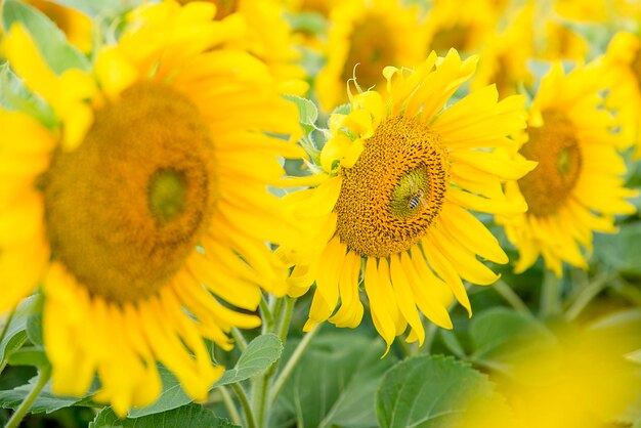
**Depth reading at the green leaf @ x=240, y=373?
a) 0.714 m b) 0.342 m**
a)

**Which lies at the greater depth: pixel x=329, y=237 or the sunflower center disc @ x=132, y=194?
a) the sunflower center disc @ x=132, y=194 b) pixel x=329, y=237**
b)

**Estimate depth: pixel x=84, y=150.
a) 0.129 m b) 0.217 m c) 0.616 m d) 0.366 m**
c)

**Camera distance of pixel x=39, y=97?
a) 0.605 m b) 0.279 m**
a)

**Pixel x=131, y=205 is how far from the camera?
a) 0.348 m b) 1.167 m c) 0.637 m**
c)

